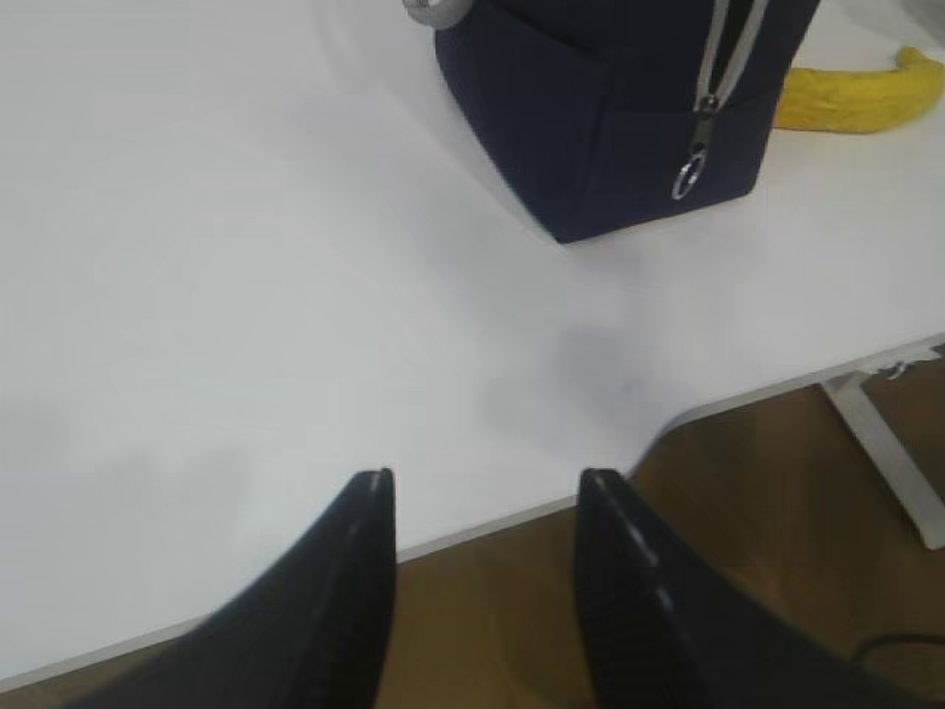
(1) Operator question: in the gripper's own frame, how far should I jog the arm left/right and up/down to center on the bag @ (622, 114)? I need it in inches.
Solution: Right by 2.9 in, up by 1.6 in
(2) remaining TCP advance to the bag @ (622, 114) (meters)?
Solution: ~0.294 m
